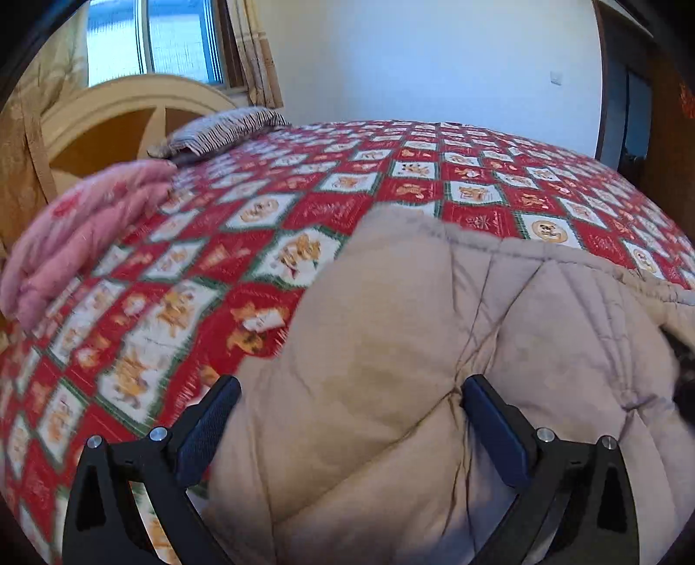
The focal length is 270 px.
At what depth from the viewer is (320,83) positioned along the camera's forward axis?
1433 mm

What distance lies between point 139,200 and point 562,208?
80.8 cm

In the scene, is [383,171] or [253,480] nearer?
[253,480]

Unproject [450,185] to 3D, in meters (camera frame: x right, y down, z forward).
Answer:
(0.155, -0.174, 0.362)

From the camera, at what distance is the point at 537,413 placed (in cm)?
8.4

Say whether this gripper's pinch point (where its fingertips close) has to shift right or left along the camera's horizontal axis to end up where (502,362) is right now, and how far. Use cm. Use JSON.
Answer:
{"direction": "right", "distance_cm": 7.1}

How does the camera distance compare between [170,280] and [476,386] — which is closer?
[476,386]

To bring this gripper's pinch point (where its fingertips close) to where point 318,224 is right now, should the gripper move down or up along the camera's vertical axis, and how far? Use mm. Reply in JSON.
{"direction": "up", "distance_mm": 119}

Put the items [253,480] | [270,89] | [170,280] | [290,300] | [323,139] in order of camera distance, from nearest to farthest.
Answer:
[253,480] → [290,300] → [170,280] → [323,139] → [270,89]

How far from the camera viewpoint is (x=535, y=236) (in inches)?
9.75

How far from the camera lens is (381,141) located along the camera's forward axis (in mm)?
608

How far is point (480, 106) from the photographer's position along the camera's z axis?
131.9 cm

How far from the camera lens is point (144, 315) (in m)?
0.215

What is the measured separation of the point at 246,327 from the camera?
0.635 feet

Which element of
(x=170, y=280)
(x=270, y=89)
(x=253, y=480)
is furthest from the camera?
(x=270, y=89)

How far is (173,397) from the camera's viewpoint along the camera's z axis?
0.150 metres

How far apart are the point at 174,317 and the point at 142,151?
3.566ft

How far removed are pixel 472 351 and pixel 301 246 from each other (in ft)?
0.657

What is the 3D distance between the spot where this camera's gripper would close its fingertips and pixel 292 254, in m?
0.160

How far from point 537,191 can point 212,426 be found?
19.91 inches

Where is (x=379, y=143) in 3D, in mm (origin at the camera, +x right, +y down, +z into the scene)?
(77, -392, 588)

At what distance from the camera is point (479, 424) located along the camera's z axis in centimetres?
8.4

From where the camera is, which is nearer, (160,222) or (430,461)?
(430,461)

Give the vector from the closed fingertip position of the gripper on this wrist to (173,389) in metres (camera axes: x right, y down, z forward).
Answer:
(-0.127, 0.031, 0.024)

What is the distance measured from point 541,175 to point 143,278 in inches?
28.70

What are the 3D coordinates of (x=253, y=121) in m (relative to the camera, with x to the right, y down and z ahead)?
(-0.420, -0.782, 0.930)
